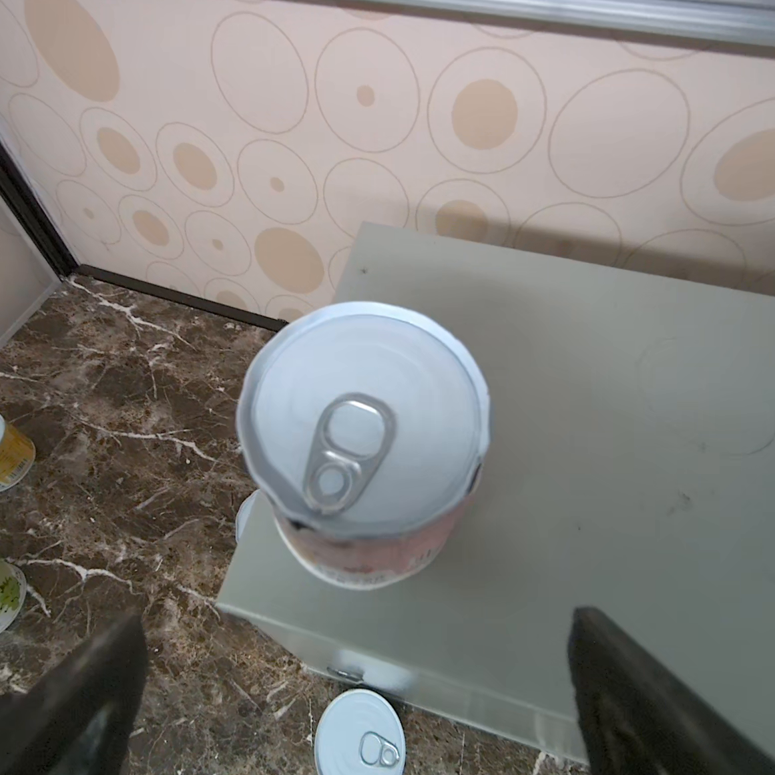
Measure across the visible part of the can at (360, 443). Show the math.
Actual size ≈ 7.1 cm
Opposite edges: (263, 492), (485, 382)
Apparent size = √((485 − 263)² + (492 − 382)²) = 248 px
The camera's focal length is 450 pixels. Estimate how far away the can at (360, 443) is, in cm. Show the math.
Distance from the camera = focal length × actual size / apparent size = 450 × 7.1 / 248 = 12.9 cm
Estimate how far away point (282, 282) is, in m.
0.667
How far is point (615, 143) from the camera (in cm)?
38.5
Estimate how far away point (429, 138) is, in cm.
43.7
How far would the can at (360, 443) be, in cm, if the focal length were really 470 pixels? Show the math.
Distance from the camera = focal length × actual size / apparent size = 470 × 7.1 / 248 = 13.5 cm
